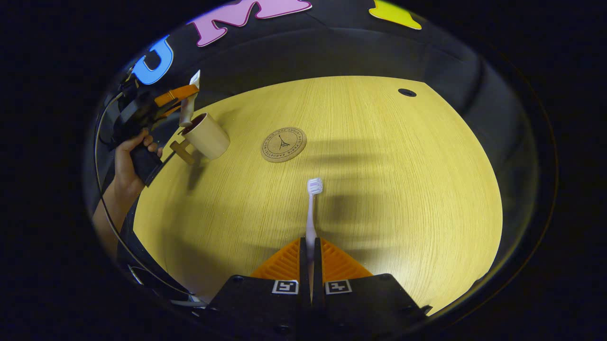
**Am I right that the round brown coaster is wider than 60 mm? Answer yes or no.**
Yes.

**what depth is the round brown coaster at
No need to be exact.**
About 283 mm.

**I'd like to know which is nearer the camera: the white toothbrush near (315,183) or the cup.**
The white toothbrush.

